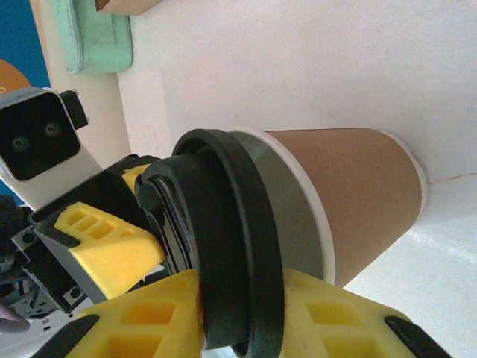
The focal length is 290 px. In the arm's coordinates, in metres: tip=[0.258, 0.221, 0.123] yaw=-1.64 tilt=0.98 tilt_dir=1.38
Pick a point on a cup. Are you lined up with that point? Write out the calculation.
Cup: pixel (346, 189)
Going straight down, the gripper lands at: (409, 205)
Error right in the image ≈ 0.001 m
Error up in the image ≈ 0.023 m
Image right, in the arm's axes = (cos(yaw), sin(yaw)) = (cos(-1.64), sin(-1.64)) = (-0.069, -0.998)
Image up, in the arm's axes = (-sin(yaw), cos(yaw)) = (0.998, -0.069)
Move = error right * image right + error up * image up = 0.001 * (-0.069, -0.998) + 0.023 * (0.998, -0.069) = (0.023, -0.003) m
Target = tip + move = (0.258, 0.221) + (0.023, -0.003) = (0.281, 0.218) m
Distance to move = sqrt(0.023^2 + (-0.003)^2) = 0.023 m
Lined up (within 0.02 m)? 0.023 >= 0.02, so no
